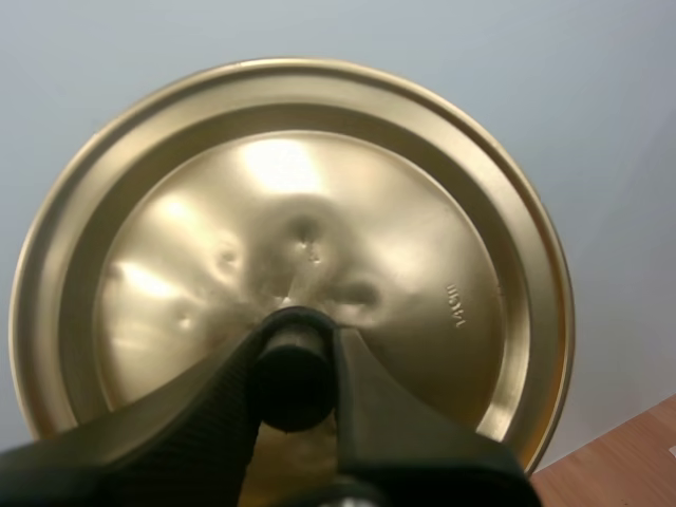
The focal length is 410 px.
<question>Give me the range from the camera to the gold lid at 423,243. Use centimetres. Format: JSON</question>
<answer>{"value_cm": 16.5}</answer>
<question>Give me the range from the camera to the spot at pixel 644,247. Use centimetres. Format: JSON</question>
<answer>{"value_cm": 49.6}</answer>
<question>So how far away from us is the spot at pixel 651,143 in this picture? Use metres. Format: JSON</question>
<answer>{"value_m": 0.446}</answer>
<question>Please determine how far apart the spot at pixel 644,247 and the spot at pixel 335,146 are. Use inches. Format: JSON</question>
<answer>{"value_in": 19.5}</answer>
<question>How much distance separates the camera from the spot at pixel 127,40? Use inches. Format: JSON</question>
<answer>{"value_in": 12.9}</answer>
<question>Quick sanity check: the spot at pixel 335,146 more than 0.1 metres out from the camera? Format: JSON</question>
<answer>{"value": true}</answer>
